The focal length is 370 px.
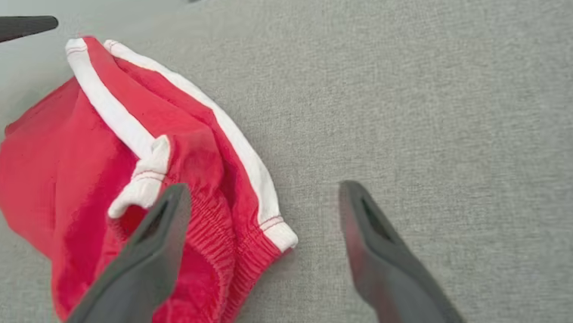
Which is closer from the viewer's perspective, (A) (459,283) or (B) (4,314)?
(A) (459,283)

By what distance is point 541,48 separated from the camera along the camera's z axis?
0.701 feet

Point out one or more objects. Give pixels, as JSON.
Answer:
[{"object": "garment", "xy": [82, 196]}]

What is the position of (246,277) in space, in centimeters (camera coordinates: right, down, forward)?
(-1.9, 5.5, 17.4)

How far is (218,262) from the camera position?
0.164m

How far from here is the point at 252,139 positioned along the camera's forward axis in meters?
0.243

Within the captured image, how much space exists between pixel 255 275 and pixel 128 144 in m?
0.122

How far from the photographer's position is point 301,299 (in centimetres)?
18.5

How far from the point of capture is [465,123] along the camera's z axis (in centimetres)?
20.4

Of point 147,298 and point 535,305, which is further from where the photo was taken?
point 535,305

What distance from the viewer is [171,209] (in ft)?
0.307

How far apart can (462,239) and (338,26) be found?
0.557ft

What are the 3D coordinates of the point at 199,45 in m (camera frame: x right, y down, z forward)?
(-0.077, -0.102, 0.323)

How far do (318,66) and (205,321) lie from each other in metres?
0.176

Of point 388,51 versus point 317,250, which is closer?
point 317,250

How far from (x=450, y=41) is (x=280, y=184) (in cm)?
13.4

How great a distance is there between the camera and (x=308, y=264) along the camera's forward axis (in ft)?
0.629

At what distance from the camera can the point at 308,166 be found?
0.722 feet
